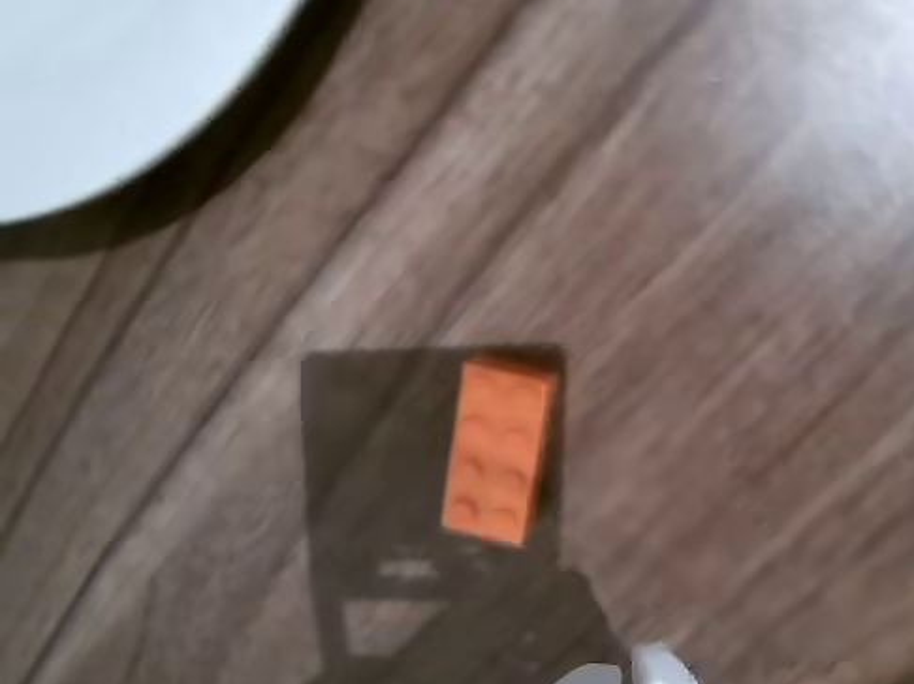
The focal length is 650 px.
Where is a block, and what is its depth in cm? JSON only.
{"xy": [503, 410], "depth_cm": 13.1}
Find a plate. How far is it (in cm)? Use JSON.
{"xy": [132, 38], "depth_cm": 12.9}
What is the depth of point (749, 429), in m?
0.14
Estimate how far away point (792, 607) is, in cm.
13.9
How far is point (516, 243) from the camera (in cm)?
13.8
